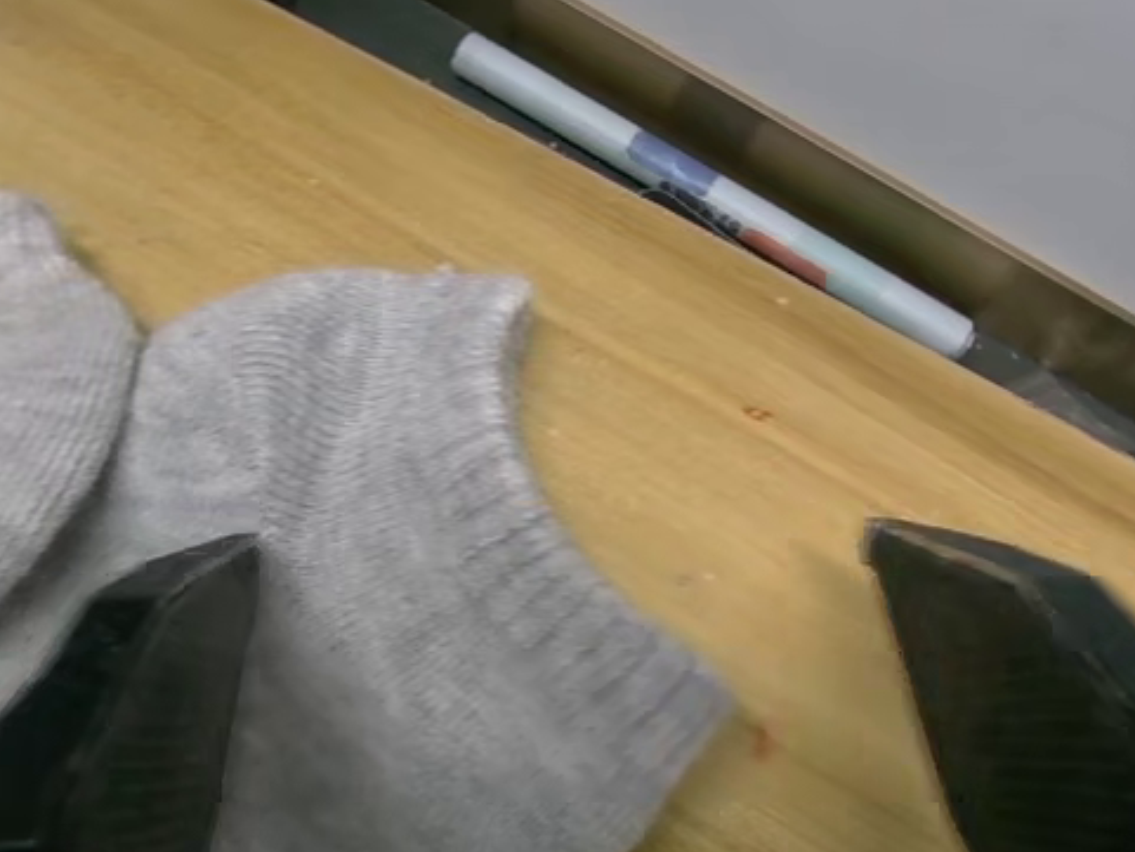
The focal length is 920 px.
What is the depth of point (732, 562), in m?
0.126
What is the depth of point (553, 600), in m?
0.111
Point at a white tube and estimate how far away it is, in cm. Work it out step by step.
Location: (765, 227)
Opposite edges: (456, 49), (969, 346)
Size in pixels = √((969 - 456)² + (346 - 49)²) = 593 px
Real size ≈ 58.0 cm
Depth = focal length · real size / size in pixels = 920 · 58.0 / 593 = 90.0 cm
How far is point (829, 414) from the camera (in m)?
0.139
